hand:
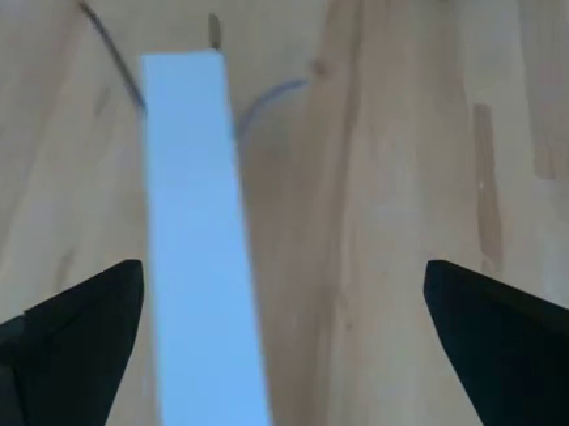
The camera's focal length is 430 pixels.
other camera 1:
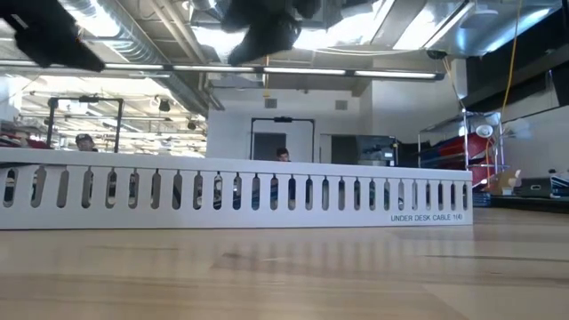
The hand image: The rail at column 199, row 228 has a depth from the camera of 21.9 cm.
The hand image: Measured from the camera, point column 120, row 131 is 29.1 cm away.
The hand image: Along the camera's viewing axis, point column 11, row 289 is 24.6 cm out.
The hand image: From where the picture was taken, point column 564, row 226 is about 30.6 cm away.
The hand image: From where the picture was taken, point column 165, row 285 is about 20.7 cm away.
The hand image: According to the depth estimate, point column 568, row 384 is 6.9 cm from the camera.
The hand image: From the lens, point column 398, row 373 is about 25.9 cm away.
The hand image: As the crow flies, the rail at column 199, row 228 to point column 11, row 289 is 13.2 cm.
